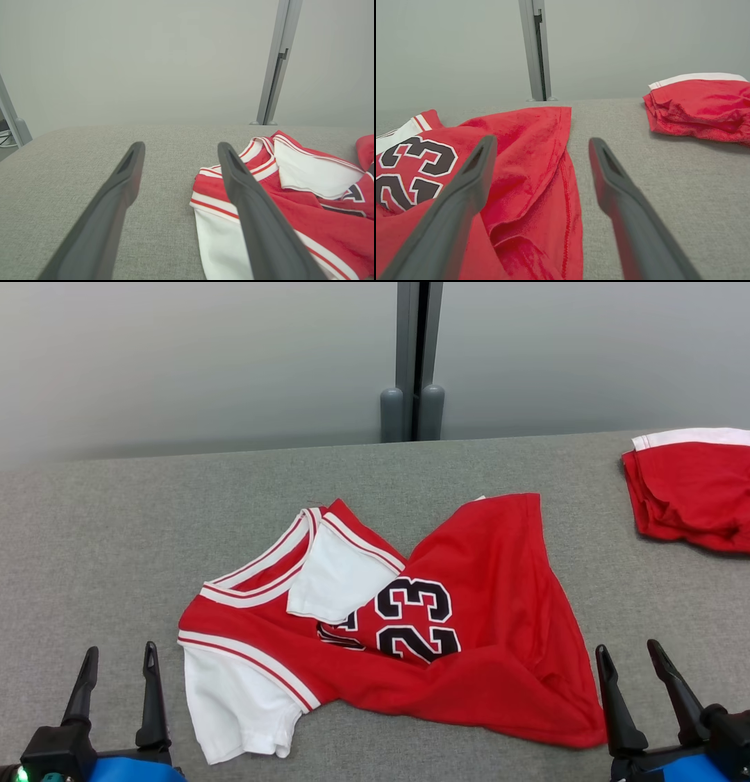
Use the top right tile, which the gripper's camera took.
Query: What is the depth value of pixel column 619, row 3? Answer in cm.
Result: 60 centimeters
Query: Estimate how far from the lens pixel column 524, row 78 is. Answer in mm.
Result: 730 millimeters
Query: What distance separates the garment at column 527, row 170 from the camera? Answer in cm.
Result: 26 centimeters
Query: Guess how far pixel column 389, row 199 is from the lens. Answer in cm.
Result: 21 centimeters
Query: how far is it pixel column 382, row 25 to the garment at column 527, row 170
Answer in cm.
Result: 76 centimeters
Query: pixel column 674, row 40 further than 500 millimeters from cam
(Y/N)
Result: Y
